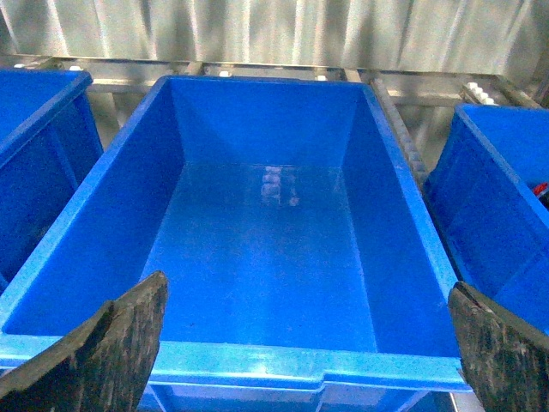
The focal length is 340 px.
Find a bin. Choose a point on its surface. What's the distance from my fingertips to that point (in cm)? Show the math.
Where the fingertips would meet: pixel (304, 284), depth ≈ 10.2 cm
Bin: pixel (269, 193), depth ≈ 64.6 cm
Ahead = object depth − fingertip depth = 64.6 − 10.2 = 54.4 cm
Right of the fingertips ≈ -1.7 cm
Down from the fingertips ≈ -5.6 cm
Distance = √(ahead² + right² + down²) = √(54.4² + (-1.7)² + (-5.6)²) = 54.7 cm
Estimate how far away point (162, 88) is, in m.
0.57
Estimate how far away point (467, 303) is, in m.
0.09
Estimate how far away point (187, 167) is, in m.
0.70
